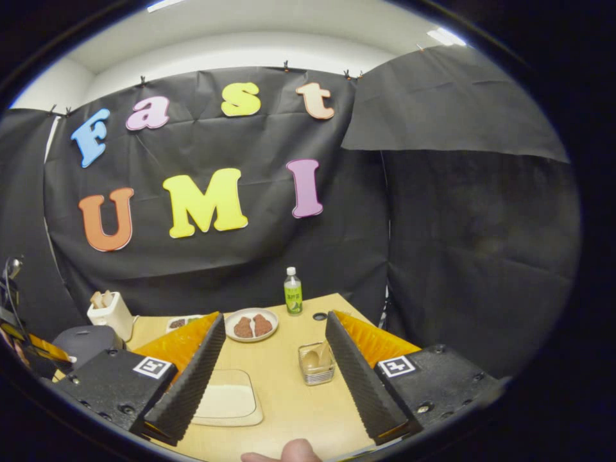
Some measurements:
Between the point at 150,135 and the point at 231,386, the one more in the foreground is the point at 231,386.
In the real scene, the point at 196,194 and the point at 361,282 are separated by 101.2 cm, point to point.
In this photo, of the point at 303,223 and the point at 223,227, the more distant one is the point at 303,223.
